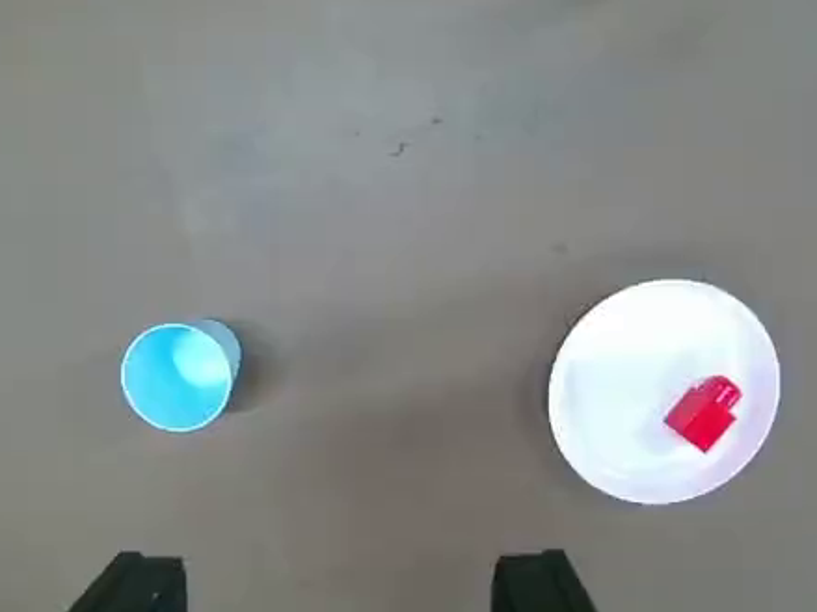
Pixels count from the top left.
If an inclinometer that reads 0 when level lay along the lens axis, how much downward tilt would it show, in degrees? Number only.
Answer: 81
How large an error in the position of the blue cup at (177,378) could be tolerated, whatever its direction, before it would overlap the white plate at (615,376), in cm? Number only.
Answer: 24
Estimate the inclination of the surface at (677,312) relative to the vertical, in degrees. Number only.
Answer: 84
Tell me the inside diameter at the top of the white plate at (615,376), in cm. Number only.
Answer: 17
